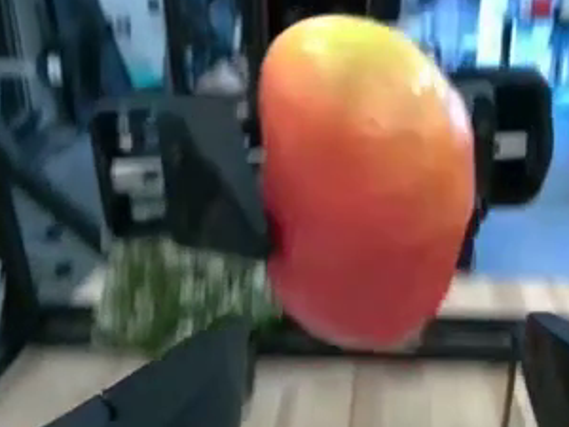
Depth of point 319,135 from the viewer? In centimetres, please. Leave out the unit. Answer: 15.2
which is nearer, point 528,152 or point 344,310 Answer: point 344,310
What's the 3D distance point 6,310 to point 403,321? In centimetres, please. Leave out the unit. Answer: 62.4
Give me the depth of point 105,188. In centimetres, please. Leave out the unit. Answer: 24.4
